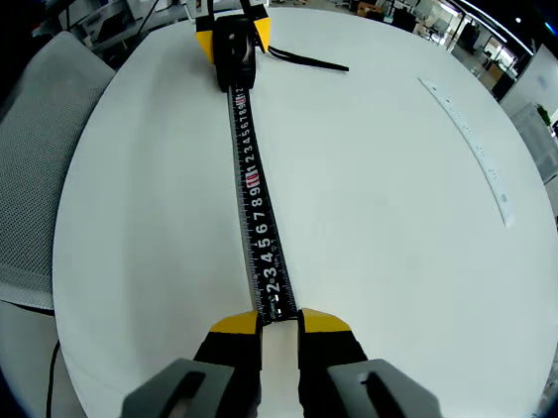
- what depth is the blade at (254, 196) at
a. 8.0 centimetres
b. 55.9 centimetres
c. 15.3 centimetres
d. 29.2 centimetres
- c.
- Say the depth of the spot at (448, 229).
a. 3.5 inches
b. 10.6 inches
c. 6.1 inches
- c.
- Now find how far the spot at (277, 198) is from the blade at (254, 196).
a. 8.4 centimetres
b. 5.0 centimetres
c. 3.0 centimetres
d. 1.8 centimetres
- d.
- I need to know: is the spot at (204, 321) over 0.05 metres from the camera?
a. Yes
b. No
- a.
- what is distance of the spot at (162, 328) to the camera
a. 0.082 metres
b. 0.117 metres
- b.
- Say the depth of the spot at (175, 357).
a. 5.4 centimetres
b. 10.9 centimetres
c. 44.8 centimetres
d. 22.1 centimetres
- b.
